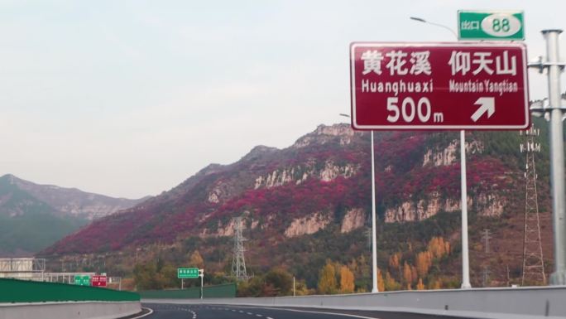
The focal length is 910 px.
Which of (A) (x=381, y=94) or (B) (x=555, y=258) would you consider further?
(A) (x=381, y=94)

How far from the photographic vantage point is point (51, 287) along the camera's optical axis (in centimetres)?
2642

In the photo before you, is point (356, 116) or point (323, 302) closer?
point (356, 116)

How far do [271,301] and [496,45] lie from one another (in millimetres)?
52588

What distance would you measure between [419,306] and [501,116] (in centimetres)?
1149

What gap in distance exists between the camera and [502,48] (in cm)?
2427

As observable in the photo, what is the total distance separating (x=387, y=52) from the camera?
80.1 ft

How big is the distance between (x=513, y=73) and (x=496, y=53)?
0.70 metres

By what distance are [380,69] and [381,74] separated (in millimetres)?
167

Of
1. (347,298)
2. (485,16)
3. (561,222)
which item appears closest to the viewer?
(561,222)

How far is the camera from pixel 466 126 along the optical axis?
24516 millimetres

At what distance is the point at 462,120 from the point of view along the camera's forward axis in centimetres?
2439

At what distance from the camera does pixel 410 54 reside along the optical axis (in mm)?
24328

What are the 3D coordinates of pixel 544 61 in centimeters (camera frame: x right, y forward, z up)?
(606, 2106, 227)

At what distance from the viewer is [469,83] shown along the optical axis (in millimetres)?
24453

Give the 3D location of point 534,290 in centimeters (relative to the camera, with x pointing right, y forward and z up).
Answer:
(599, 2158, -311)

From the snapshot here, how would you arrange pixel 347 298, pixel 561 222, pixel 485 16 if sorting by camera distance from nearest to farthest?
pixel 561 222 < pixel 485 16 < pixel 347 298

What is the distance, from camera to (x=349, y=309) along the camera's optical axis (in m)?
46.4

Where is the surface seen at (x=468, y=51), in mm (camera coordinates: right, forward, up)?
(4976, 24297, 2882)

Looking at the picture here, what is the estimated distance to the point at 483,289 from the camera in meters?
26.0

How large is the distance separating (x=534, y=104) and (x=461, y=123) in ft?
10.6

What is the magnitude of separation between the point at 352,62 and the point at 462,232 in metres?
9.79
